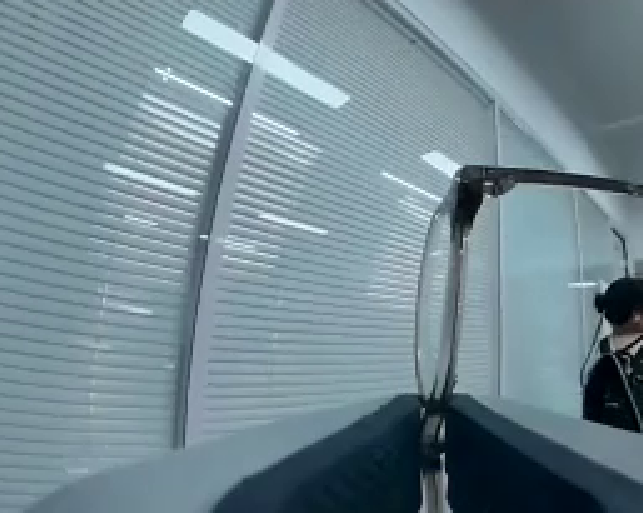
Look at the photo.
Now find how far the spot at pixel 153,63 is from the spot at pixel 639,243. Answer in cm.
It comes to 442.2 cm.
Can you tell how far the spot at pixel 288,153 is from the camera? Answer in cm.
That's 86.4 cm.
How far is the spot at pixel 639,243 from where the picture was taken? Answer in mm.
The camera is 3111 mm from the spot at pixel 639,243.
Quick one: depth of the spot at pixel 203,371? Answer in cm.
71.0 cm from the camera.
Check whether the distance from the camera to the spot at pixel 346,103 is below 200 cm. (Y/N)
Y
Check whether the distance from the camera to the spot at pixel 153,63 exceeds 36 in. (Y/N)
N
